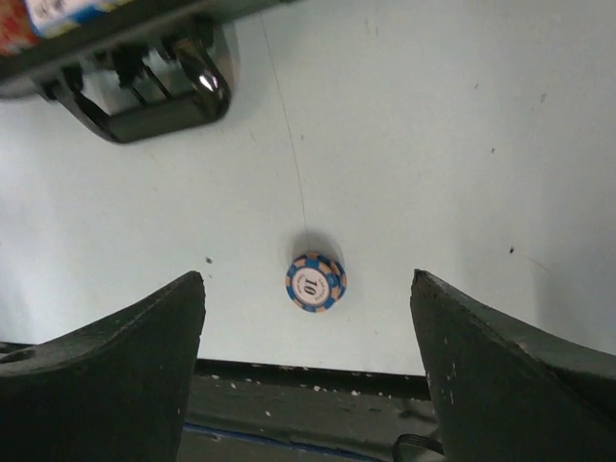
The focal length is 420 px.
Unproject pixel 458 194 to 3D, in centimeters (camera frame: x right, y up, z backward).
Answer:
(9.0, 2.2, -24.9)

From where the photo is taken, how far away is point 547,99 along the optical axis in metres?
0.22

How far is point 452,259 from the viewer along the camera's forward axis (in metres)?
0.26

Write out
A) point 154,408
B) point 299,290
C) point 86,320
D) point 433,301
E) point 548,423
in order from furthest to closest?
point 86,320, point 299,290, point 433,301, point 154,408, point 548,423

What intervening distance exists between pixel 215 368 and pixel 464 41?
32.4cm

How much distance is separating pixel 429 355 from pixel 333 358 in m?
0.20

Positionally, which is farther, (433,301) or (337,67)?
(337,67)

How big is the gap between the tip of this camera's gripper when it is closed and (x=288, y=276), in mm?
149

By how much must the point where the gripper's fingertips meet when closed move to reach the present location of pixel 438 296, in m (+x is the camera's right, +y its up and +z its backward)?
(0.038, -0.001, 0.030)

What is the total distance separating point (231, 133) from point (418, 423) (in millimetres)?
253

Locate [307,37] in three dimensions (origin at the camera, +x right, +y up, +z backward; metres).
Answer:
(0.000, 0.123, -0.261)

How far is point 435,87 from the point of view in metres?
0.24

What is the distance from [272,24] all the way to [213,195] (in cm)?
13.2

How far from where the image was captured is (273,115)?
0.29m

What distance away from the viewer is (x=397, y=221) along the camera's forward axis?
0.27 meters

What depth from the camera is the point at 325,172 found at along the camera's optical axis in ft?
0.92

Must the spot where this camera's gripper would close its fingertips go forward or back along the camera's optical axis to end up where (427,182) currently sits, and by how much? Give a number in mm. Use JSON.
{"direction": "forward", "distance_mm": 105}

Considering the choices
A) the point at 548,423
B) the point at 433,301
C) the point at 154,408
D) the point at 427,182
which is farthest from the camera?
the point at 427,182

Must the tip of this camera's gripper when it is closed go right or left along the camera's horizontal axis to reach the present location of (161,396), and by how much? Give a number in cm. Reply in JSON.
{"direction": "left", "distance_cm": 3.7}

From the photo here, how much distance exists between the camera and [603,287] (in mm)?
229

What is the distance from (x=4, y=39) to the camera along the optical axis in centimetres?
28.7

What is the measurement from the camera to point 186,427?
1.353ft

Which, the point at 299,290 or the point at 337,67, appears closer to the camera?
the point at 337,67

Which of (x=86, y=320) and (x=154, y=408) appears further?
(x=86, y=320)

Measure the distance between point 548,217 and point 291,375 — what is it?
22.6 cm

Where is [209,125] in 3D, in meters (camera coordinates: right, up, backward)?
(-0.074, 0.079, -0.310)

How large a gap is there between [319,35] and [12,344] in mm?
538
